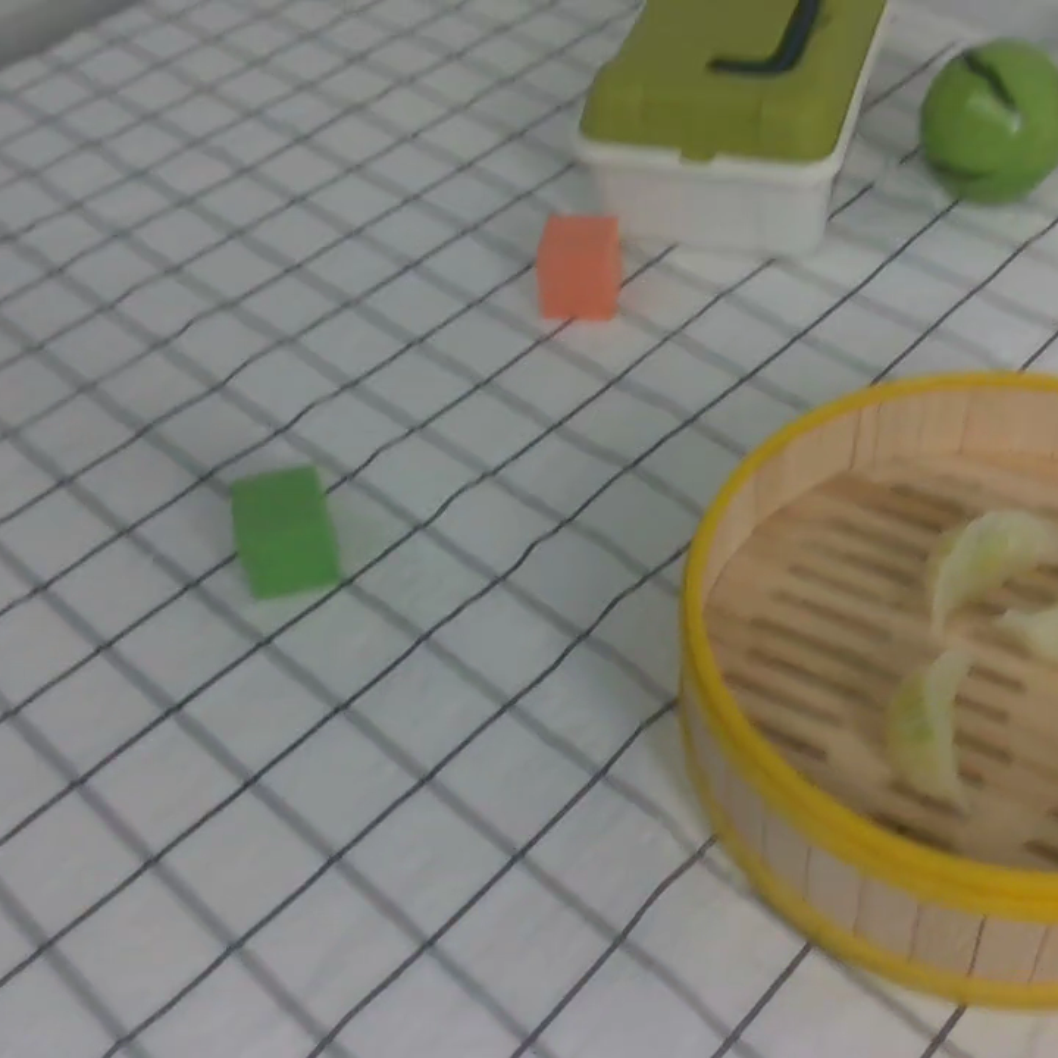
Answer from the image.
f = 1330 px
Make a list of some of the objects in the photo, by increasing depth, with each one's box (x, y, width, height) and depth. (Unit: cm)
1. pale green dumpling: [886, 648, 87, 159], 43.1 cm
2. green block: [231, 466, 110, 134], 51.7 cm
3. red block: [536, 216, 86, 104], 62.6 cm

